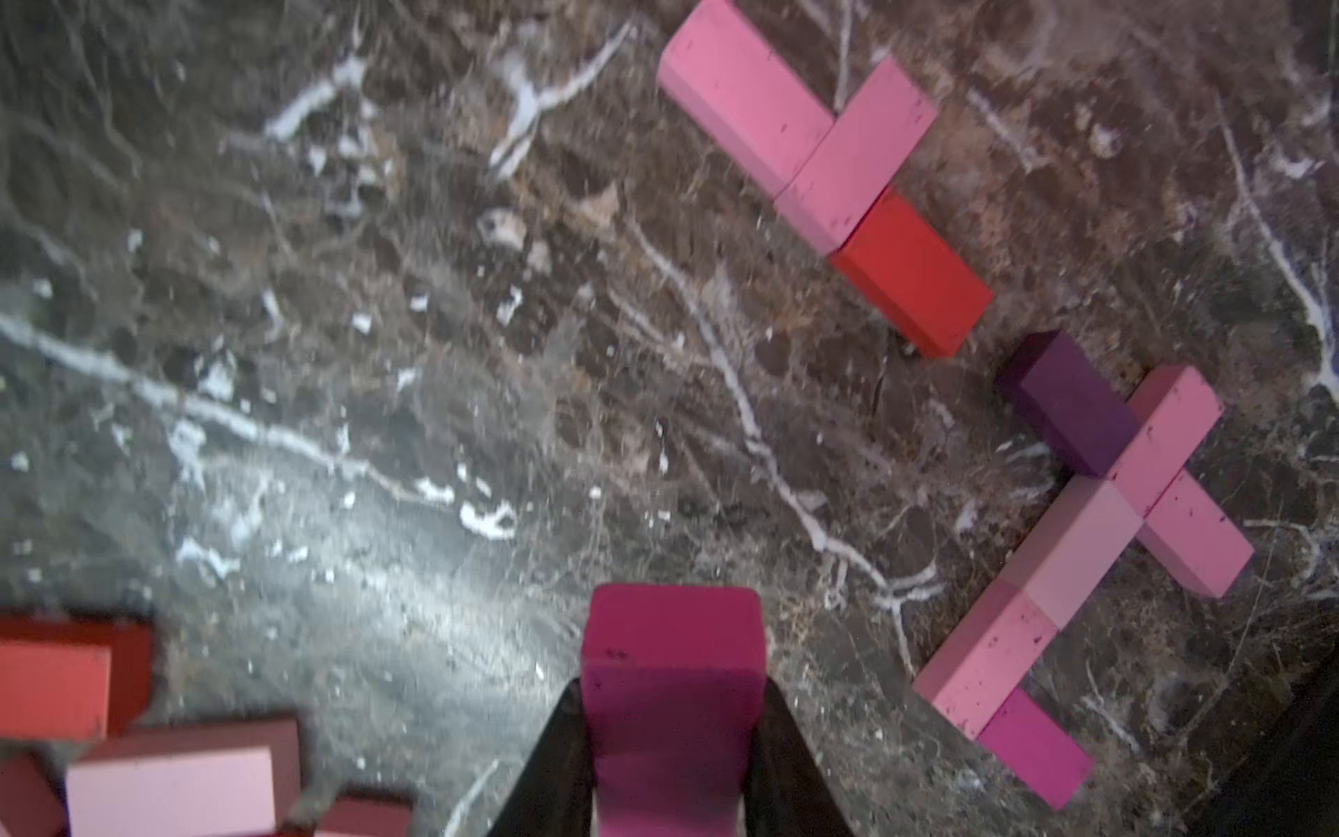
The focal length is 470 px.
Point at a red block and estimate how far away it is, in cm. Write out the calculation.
Location: (895, 259)
Opposite edges: (860, 223), (969, 331)
Apparent size = √((969 − 860)² + (331 − 223)²) = 153 px
Physical size ≈ 6.1 cm
Distance from the camera = focal length × physical size ÷ apparent size = 470 × 6.1 ÷ 153 = 18.7 cm
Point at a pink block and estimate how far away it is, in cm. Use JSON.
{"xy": [722, 74], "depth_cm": 16.6}
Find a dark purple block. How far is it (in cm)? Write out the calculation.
Location: (1062, 396)
Opposite edges: (1019, 348), (1119, 454)
Apparent size = √((1119 − 1019)² + (454 − 348)²) = 146 px
Physical size ≈ 6.3 cm
Distance from the camera = focal length × physical size ÷ apparent size = 470 × 6.3 ÷ 146 = 20.3 cm
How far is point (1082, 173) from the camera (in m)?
0.207
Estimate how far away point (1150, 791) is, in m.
0.247
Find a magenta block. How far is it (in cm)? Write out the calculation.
Location: (1025, 739)
Opposite edges: (1016, 774), (1058, 726)
Apparent size = √((1058 − 1016)² + (774 − 726)²) = 64 px
Physical size ≈ 2.8 cm
Distance from the camera = focal length × physical size ÷ apparent size = 470 × 2.8 ÷ 64 = 20.6 cm
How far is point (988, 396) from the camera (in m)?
0.211
